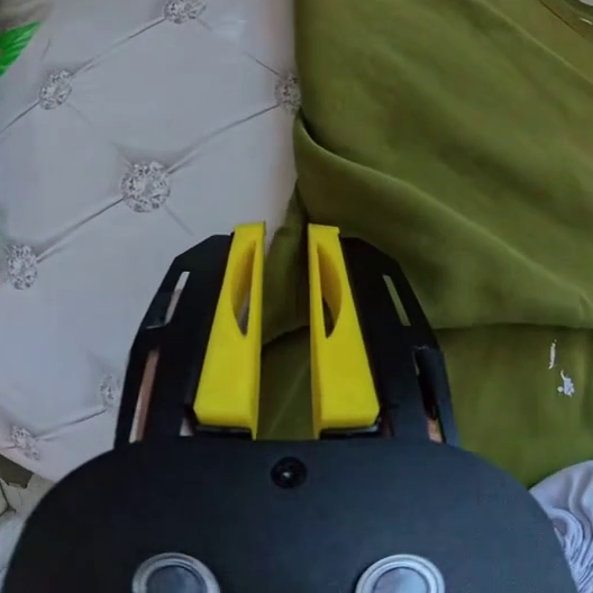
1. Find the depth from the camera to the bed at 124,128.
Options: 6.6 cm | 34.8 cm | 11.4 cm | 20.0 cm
20.0 cm
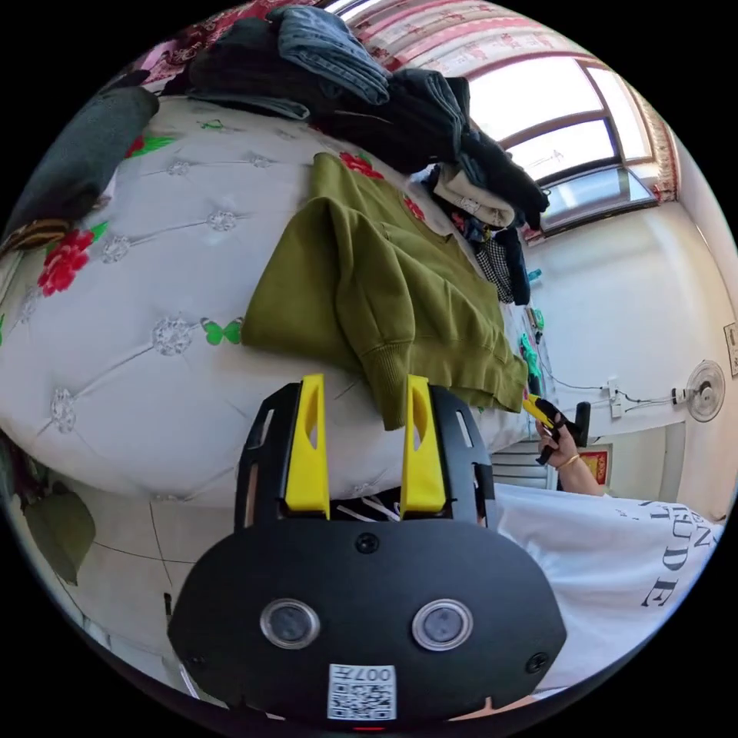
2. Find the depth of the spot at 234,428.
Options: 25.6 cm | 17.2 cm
17.2 cm
